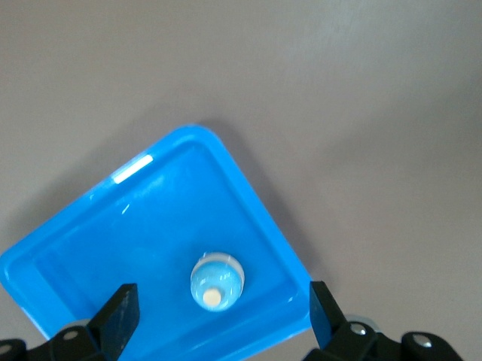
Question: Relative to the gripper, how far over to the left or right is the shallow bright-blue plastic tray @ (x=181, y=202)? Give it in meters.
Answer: Left: 0.058 meters.

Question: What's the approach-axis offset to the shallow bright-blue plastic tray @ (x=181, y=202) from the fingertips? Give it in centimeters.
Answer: Around 18.0 centimeters.

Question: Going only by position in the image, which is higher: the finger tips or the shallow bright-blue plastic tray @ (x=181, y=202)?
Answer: The shallow bright-blue plastic tray @ (x=181, y=202).

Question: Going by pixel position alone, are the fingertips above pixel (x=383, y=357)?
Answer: Yes.

